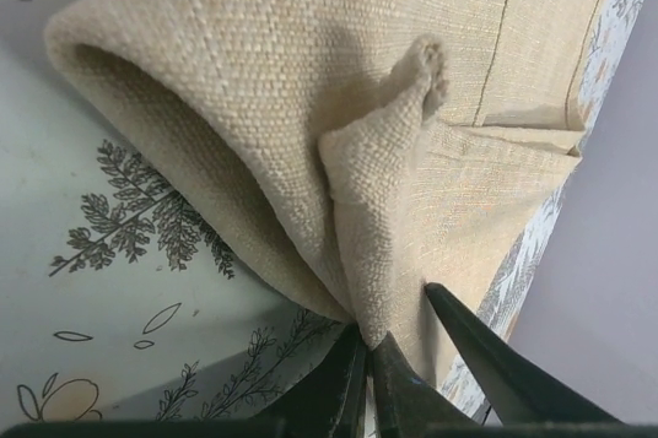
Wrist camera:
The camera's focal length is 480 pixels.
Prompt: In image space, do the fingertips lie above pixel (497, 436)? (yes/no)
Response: Yes.

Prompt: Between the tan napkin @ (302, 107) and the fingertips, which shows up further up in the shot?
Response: The tan napkin @ (302, 107).

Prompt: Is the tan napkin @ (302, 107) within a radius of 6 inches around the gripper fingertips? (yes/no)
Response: Yes.

